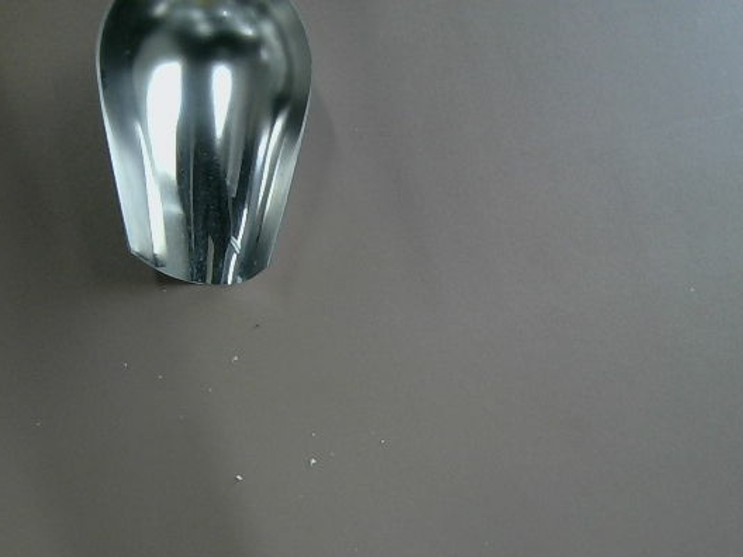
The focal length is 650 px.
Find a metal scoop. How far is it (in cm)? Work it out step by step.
Pixel: (204, 78)
Edges: (109, 142), (299, 142)
Size in the image = 299 - 109 = 190 px
True size ≈ 8.7 cm
Depth = focal length × true size / size in the image = 650 × 8.7 / 190 = 29.8 cm
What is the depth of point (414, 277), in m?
0.342
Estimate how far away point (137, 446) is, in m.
0.340
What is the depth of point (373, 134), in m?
0.338
